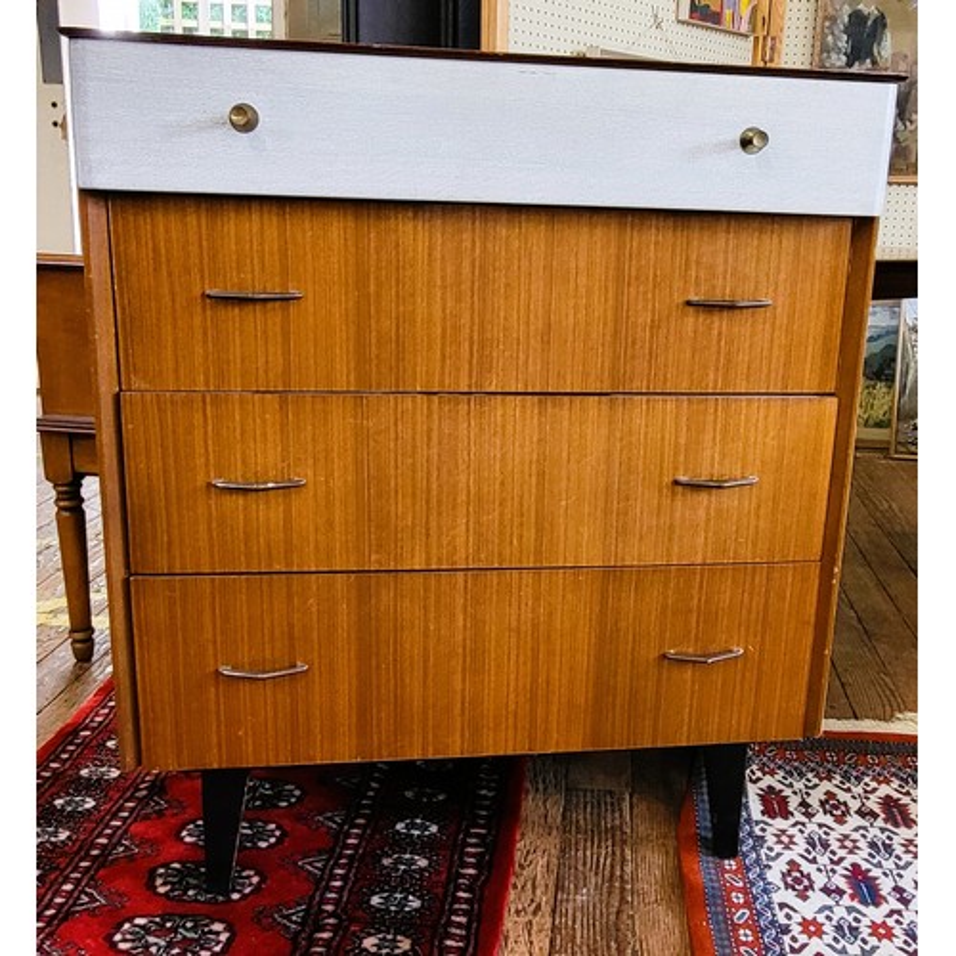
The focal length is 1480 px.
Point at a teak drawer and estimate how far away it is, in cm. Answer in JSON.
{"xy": [473, 295], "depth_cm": 142.0}
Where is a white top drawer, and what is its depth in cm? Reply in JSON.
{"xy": [471, 127], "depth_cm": 136.7}
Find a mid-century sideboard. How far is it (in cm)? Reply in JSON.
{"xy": [469, 398], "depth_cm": 143.7}
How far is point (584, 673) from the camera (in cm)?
152.3
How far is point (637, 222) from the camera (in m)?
1.430
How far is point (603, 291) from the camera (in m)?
1.438
